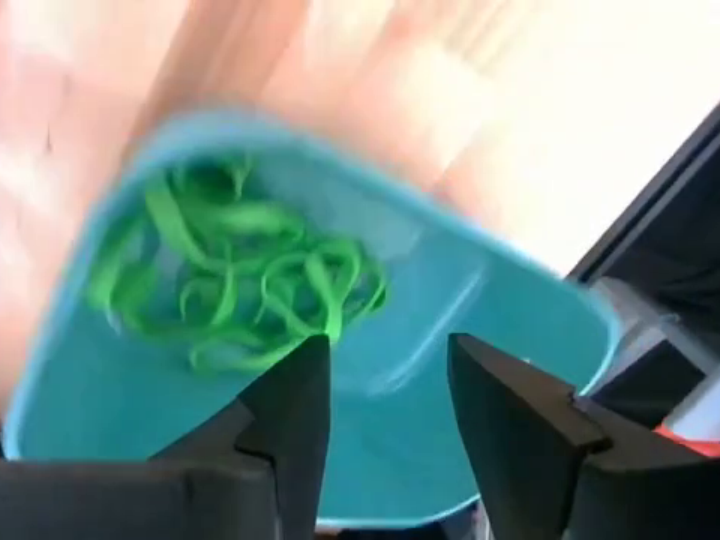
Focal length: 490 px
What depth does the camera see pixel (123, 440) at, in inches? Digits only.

5.3

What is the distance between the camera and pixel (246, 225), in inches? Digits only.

5.6

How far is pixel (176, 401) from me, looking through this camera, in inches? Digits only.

6.1

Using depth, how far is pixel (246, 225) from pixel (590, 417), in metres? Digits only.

0.104

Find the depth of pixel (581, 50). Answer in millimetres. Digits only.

164

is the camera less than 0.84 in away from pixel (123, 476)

nope

